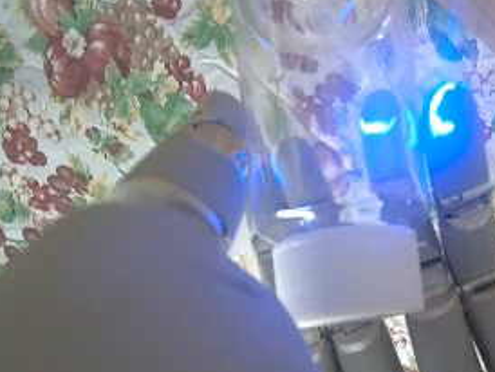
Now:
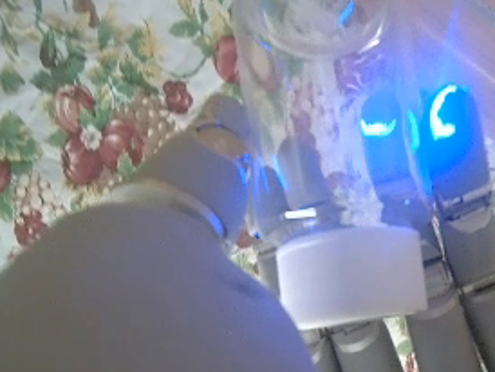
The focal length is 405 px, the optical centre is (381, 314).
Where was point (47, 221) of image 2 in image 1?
[36, 136]
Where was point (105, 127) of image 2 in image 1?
[89, 31]
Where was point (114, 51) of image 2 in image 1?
out of view
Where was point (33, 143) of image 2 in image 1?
[11, 48]
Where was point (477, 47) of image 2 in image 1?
out of view
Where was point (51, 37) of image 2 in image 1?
out of view
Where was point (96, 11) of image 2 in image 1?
out of view
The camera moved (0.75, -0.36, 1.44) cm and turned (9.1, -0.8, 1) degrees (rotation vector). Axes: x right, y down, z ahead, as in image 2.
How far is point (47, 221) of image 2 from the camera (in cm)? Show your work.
In image 1: (36, 136)
Lens distortion: small, but non-square pixels can throw off triangulation
Depth by eye ≈ 60.7 cm
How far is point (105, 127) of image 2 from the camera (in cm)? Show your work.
In image 1: (89, 31)
Lens distortion: small, but non-square pixels can throw off triangulation
Depth by eye ≈ 58.7 cm
